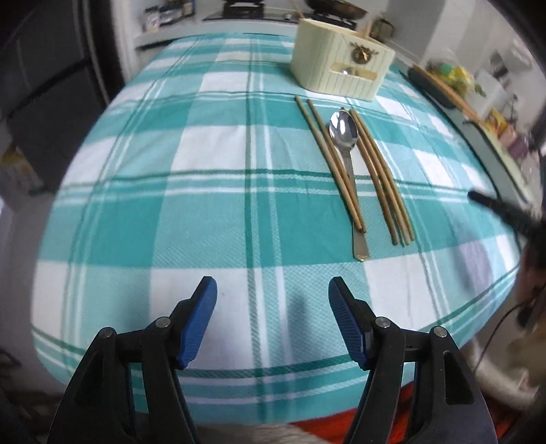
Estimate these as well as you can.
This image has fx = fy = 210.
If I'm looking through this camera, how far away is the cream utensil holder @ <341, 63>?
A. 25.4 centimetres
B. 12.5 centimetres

A.

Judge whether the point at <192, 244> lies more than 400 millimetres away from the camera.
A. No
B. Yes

A.

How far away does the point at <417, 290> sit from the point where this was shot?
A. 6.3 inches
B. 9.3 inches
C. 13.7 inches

A.

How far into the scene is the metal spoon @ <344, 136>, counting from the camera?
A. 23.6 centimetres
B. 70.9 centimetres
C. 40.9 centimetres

A.

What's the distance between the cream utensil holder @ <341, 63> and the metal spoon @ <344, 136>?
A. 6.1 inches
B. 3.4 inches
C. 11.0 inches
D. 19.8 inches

A.

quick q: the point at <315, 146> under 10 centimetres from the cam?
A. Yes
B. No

B.

